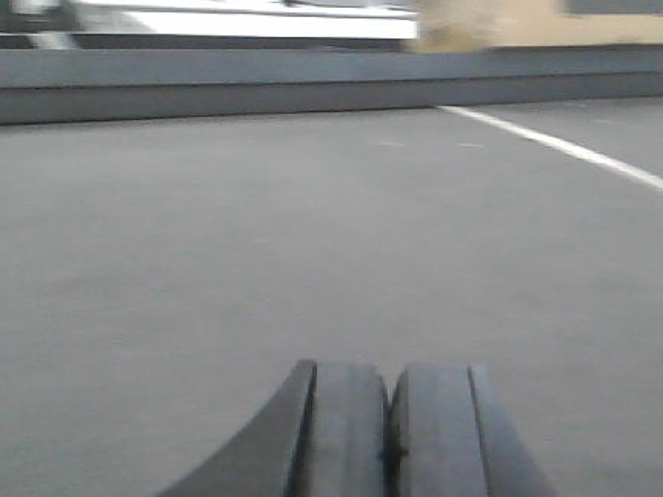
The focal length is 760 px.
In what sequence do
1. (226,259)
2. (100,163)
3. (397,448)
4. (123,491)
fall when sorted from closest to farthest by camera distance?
(397,448) → (123,491) → (226,259) → (100,163)

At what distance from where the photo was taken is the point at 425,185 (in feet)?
2.472

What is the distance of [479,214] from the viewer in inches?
26.77

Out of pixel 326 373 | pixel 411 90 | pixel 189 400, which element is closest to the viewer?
pixel 326 373

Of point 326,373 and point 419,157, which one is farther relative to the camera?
point 419,157

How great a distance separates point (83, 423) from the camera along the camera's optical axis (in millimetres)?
371

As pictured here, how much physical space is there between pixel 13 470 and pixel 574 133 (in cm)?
82.5

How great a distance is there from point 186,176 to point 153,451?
44.1 cm

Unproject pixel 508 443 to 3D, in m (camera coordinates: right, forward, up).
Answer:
(0.024, 0.100, -0.026)

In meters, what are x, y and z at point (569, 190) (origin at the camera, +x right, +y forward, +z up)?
(0.240, 0.751, 0.059)

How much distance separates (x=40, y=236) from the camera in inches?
23.55

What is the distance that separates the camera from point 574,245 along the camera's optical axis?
2.007ft

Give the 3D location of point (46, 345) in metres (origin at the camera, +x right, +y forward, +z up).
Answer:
(-0.161, 0.442, -0.055)

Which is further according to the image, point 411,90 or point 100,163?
point 411,90

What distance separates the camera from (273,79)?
0.979m

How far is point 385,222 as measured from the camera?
2.138 ft

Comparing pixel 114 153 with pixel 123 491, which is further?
pixel 114 153

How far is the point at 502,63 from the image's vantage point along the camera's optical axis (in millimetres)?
1104

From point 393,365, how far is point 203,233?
0.243 m

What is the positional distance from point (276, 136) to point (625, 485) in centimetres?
65.2

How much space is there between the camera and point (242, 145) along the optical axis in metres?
0.863

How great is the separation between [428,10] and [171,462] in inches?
40.01

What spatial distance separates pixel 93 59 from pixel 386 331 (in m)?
0.610
